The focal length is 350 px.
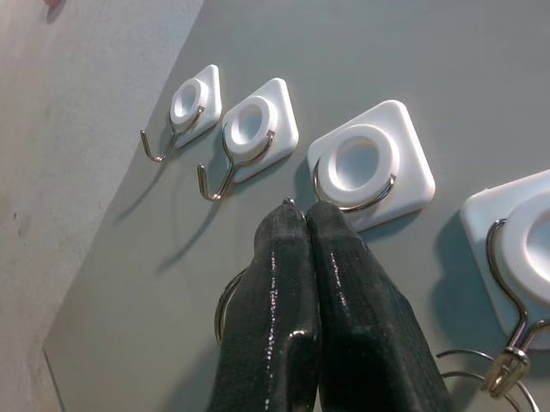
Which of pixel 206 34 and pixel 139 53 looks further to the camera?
pixel 139 53

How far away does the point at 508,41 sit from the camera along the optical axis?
106mm

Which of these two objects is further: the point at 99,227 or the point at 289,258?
the point at 99,227

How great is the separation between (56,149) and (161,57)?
16.6cm

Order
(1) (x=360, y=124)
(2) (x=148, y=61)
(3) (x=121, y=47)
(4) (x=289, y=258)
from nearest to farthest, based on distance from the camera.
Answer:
1. (4) (x=289, y=258)
2. (1) (x=360, y=124)
3. (2) (x=148, y=61)
4. (3) (x=121, y=47)

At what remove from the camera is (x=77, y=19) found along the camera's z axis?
1.354ft

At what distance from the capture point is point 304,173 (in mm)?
143

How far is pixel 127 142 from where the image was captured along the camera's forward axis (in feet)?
0.82

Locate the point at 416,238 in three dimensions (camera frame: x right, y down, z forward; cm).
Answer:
(4.4, 1.1, 10.8)

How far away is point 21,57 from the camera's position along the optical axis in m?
0.53

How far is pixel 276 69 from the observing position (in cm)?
16.9

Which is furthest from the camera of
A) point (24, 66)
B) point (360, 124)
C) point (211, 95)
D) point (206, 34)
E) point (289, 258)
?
point (24, 66)

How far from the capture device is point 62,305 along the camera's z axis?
24.4 cm

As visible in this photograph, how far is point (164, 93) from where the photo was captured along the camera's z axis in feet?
0.77

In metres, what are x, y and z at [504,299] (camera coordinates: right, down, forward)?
(0.059, 0.025, 0.090)

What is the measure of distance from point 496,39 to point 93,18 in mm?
409

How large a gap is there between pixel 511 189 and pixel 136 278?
0.592 feet

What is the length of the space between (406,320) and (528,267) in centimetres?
4.7

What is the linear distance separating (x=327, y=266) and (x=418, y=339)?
0.02m

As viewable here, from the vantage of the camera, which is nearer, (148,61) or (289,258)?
(289,258)

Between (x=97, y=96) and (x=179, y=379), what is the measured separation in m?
0.26

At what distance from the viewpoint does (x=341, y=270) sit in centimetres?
6.5

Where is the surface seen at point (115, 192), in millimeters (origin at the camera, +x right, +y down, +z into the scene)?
(-111, -7, 241)
